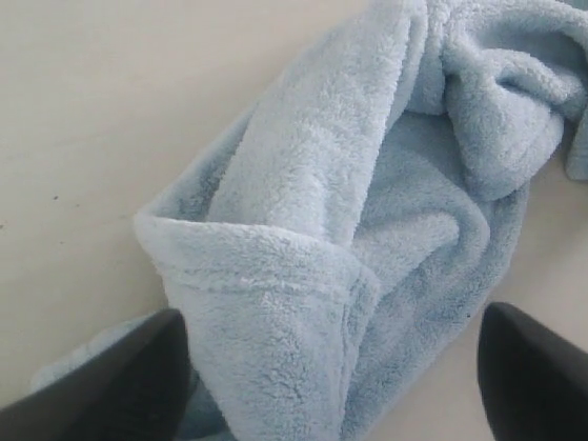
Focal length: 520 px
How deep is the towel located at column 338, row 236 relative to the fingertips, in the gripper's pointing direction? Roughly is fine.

Around 0.11 metres forward.

